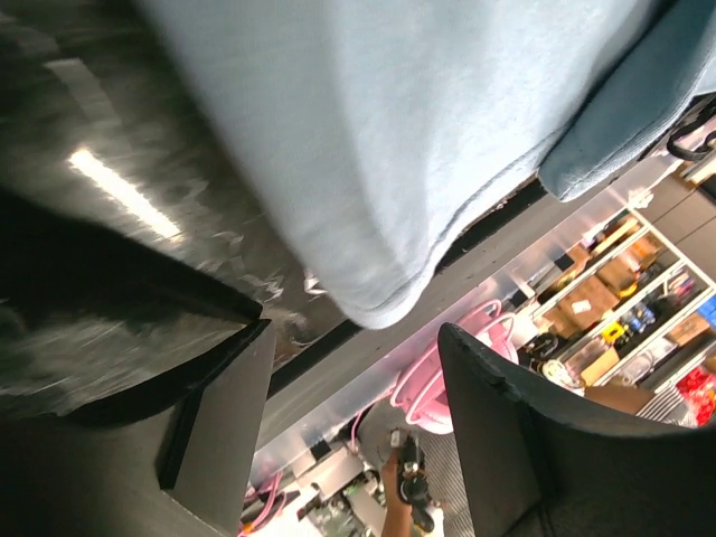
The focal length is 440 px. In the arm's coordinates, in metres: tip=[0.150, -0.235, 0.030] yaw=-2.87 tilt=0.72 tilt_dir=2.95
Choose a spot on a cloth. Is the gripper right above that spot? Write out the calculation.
Cloth: at (378, 122)
Going straight down, the gripper lands at: (343, 315)
Offset right in the picture ≈ 0.017 m
Offset up in the picture ≈ 0.074 m
Picture right, in the arm's axes = (cos(yaw), sin(yaw)) = (cos(-2.87), sin(-2.87)) = (-0.963, -0.268)
Picture up, in the arm's axes = (-sin(yaw), cos(yaw)) = (0.268, -0.963)
Move = offset right × picture right + offset up × picture up = 0.017 × (-0.963, -0.268) + 0.074 × (0.268, -0.963) = (0.003, -0.076) m
Target = tip + move = (0.150, -0.235) + (0.003, -0.076) = (0.153, -0.311) m
Length of the move = √(0.003² + (-0.076)²) = 0.076 m
Lined up (within 0.02 m)? 0.076 ≥ 0.02, so no
